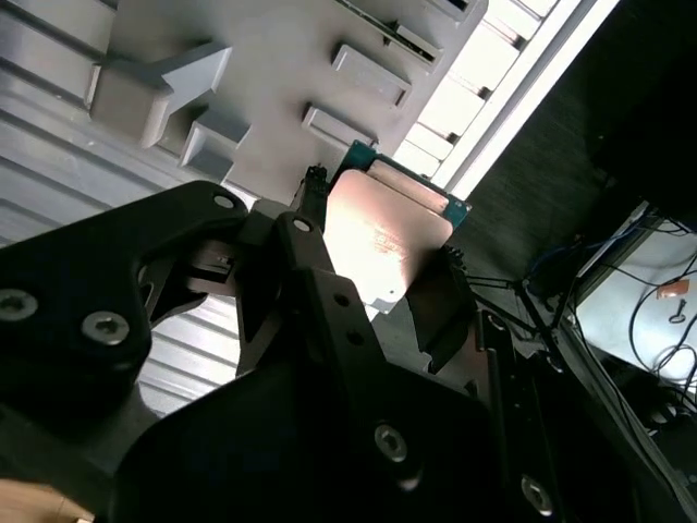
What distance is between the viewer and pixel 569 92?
43.64 inches

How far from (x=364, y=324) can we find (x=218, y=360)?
42.5cm

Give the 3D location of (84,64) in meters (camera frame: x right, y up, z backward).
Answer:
(-0.193, 0.143, -0.314)

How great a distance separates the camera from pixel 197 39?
0.298 m

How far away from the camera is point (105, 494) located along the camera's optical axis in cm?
5.6

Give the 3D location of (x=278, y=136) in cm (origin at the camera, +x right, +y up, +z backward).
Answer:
(-5.3, 9.5, -33.4)

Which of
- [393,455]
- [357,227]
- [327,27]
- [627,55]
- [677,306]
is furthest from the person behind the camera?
[677,306]

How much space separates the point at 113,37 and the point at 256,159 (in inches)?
5.00

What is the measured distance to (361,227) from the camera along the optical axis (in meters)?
0.141

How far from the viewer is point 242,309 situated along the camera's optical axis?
0.349ft

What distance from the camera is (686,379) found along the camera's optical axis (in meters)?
1.500

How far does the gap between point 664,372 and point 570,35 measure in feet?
5.284

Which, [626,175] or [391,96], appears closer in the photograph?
[391,96]

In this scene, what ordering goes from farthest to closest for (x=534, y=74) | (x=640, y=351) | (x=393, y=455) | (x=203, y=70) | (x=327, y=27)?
1. (x=640, y=351)
2. (x=534, y=74)
3. (x=327, y=27)
4. (x=203, y=70)
5. (x=393, y=455)

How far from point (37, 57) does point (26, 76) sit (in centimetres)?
1.9

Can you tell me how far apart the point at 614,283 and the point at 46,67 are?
1.412 m

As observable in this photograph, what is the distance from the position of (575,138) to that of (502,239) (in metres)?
0.349

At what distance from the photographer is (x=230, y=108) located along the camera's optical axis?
32.3cm

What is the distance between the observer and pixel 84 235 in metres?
0.076

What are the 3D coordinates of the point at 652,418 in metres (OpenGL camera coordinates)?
(1.222, -0.636, -1.704)

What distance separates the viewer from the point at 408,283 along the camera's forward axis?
0.153 meters

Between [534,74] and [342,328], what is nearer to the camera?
[342,328]

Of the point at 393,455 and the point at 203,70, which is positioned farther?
the point at 203,70
